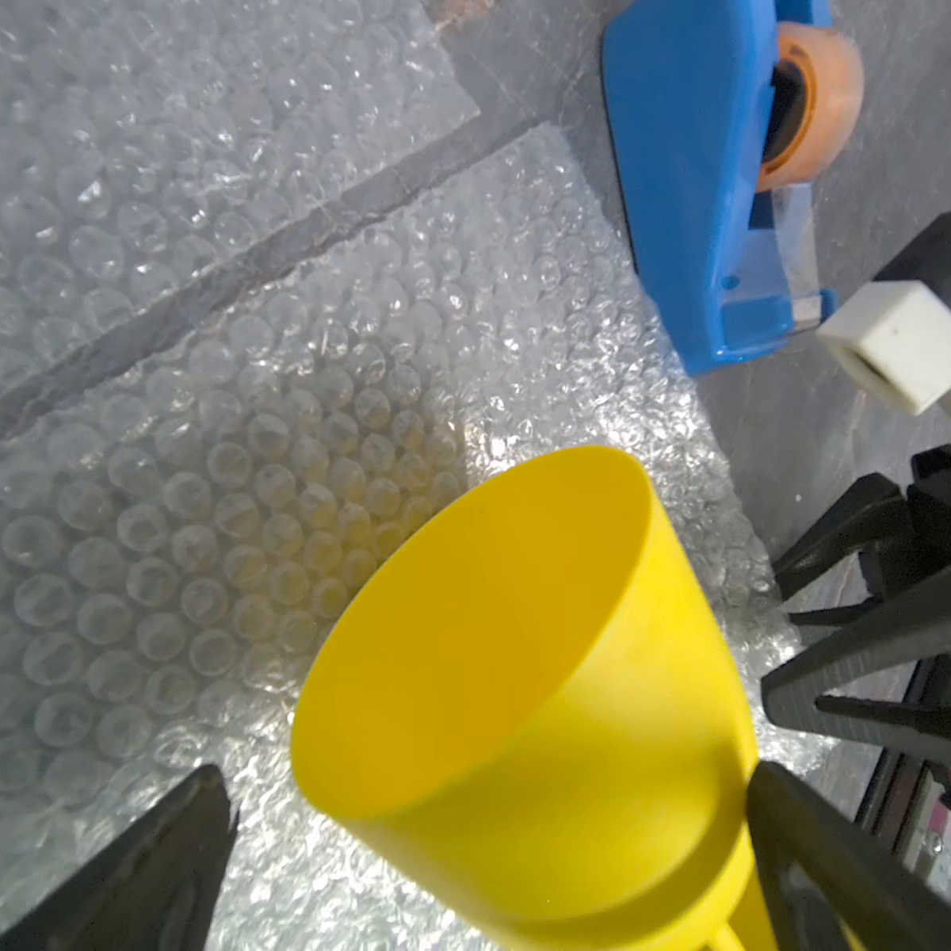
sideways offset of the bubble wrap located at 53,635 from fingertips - Left: 8.5cm.
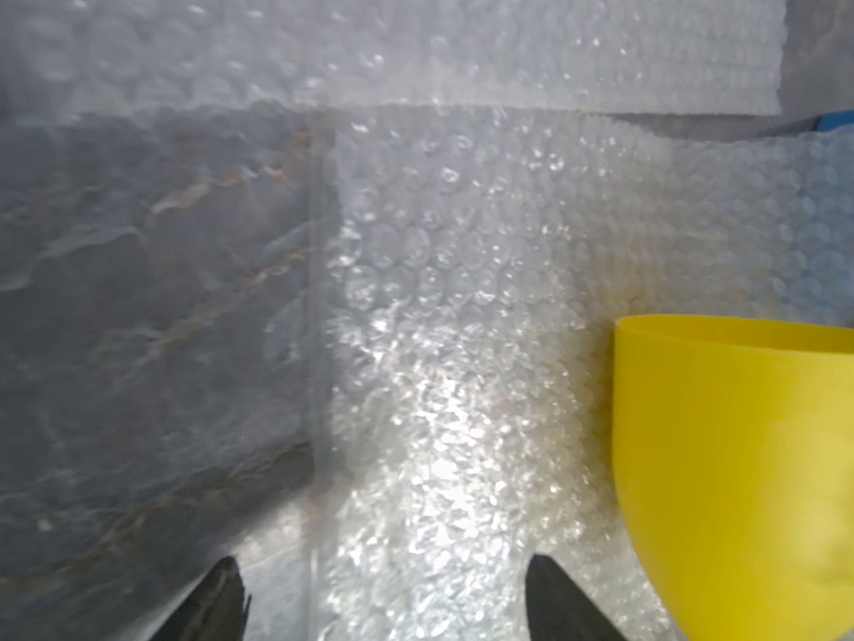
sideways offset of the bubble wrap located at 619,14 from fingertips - Right: 8.1cm.
